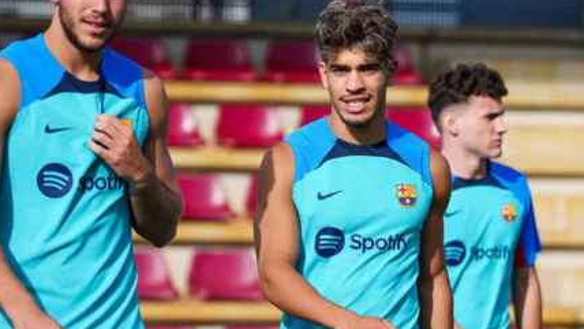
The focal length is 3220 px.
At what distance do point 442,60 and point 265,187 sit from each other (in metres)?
14.3

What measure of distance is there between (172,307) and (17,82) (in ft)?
28.9

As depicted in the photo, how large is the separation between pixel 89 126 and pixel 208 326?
883cm

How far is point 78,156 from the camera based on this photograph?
7.03m

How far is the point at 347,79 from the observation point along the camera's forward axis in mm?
7575

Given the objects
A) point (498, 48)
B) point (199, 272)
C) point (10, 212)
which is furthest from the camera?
point (498, 48)

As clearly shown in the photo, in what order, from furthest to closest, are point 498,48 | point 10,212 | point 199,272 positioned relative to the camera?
point 498,48 → point 199,272 → point 10,212

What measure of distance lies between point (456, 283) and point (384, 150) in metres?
2.41

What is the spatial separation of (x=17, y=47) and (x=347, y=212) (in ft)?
3.18

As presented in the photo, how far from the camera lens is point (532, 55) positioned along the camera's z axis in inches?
891

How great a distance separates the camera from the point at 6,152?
6.94 meters

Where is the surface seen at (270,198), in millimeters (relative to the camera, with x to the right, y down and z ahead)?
(-50, 81, 7649)

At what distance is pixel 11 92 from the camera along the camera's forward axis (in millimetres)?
6917

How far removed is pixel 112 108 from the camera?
717 centimetres

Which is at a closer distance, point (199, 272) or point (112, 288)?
point (112, 288)

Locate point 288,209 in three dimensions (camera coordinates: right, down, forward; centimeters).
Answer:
(-1, 11, 763)

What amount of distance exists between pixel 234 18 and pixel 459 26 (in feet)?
10.0

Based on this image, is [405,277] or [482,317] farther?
[482,317]

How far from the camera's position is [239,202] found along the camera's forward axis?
58.5ft

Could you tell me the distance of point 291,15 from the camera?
25527mm

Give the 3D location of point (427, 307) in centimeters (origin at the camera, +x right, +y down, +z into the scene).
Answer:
(33, 35, 790)

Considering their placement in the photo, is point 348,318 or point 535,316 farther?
point 535,316

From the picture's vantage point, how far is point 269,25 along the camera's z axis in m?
22.1
